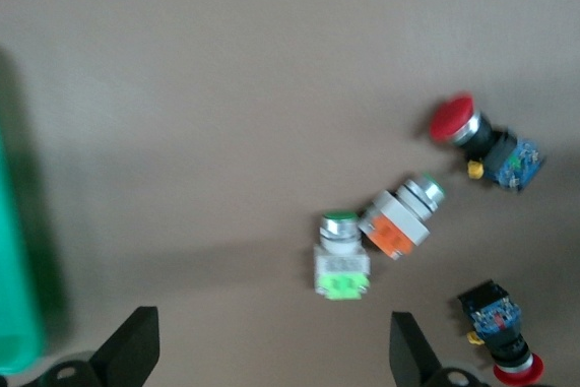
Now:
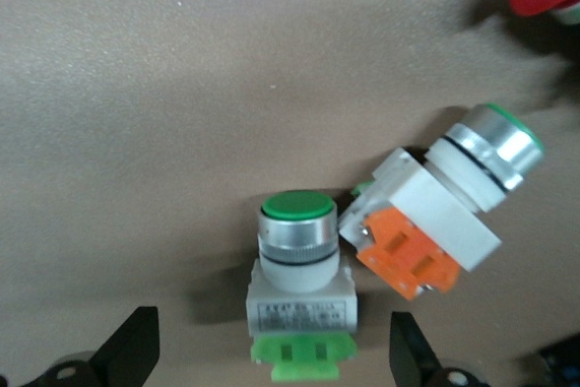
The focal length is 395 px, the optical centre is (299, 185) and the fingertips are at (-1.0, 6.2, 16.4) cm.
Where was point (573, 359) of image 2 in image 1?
[472, 297]
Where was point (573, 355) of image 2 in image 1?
[473, 296]
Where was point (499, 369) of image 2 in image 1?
[437, 306]
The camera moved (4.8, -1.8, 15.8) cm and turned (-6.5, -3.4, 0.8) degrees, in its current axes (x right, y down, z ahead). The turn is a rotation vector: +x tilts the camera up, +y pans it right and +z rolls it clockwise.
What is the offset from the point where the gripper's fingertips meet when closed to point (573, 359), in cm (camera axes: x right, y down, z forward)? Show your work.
Same point in image 1: (472, 297)
Lens distortion: small
Corrected for the turn = (472, 297) rotated by (6.5, 3.4, -0.8) degrees = (497, 250)
Parallax in y = 250 - 359 = -109 px
Pixels from centre = 250 - 185 = 65 px
Depth = (focal length * move down - pixels from centre * move ahead) / parallax = (395 * (-1.8) - 65 * 15.8) / (-109) = (-711 - 1027) / (-109) = -1738 / (-109) = 15.9 cm
Right of the camera = (x - centre x) * depth / focal length = (573 - 299) * 15.9 / 395 = 11.0 cm
Down from the camera = (y - centre y) * depth / focal length = (359 - 185) * 15.9 / 395 = 7.0 cm
Offset = (right, down, depth) - fingertips = (11.0, 7.0, 15.9) - (-1.0, 6.2, 16.4) = (12.0, 0.8, -0.5) cm
Between the fingers? no
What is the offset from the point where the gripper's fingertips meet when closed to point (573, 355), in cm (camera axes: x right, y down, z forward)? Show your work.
Same point in image 1: (473, 296)
Lens distortion: small
Corrected for the turn = (473, 296) rotated by (6.5, 3.4, -0.8) degrees = (498, 249)
Parallax in y = 249 - 355 = -106 px
Pixels from centre = 249 - 185 = 64 px
Depth = (focal length * move down - pixels from centre * move ahead) / parallax = (395 * (-1.8) - 64 * 15.8) / (-106) = (-711 - 1011.2) / (-106) = -1722.2 / (-106) = 16.2 cm
Right of the camera: about 11.4 cm
Down from the camera: about 7.1 cm
Offset = (right, down, depth) - fingertips = (11.4, 7.1, 16.2) - (-1.0, 6.2, 16.4) = (12.4, 0.9, -0.2) cm
Between the fingers? no
